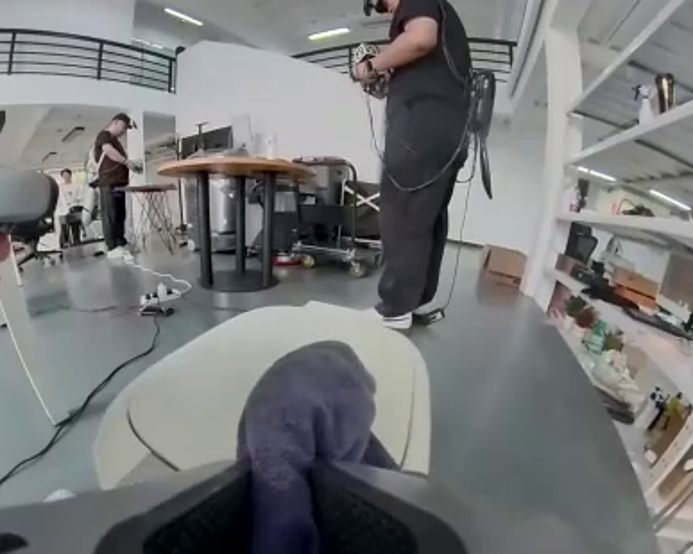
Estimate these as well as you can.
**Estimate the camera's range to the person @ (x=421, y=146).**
Estimated at 40.8in.

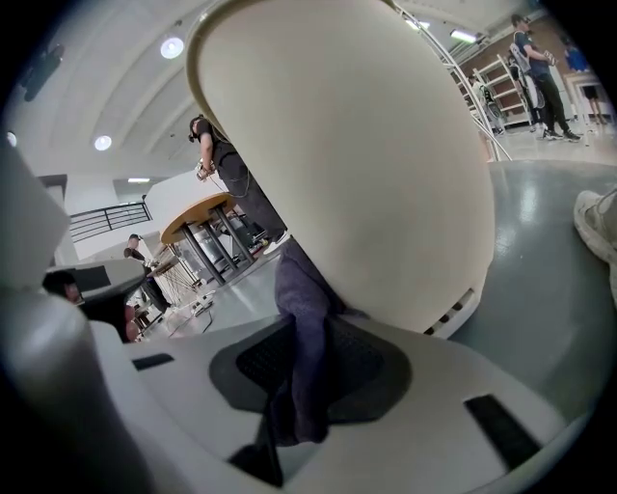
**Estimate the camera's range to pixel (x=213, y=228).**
Estimated at 78.2in.

